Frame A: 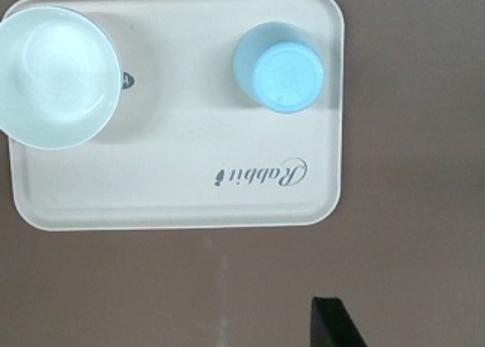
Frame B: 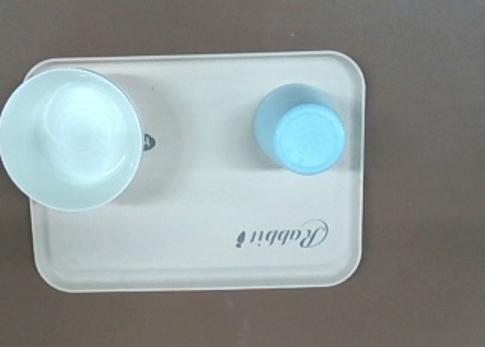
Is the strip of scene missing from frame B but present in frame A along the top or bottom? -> bottom
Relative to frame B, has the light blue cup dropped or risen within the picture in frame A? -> risen
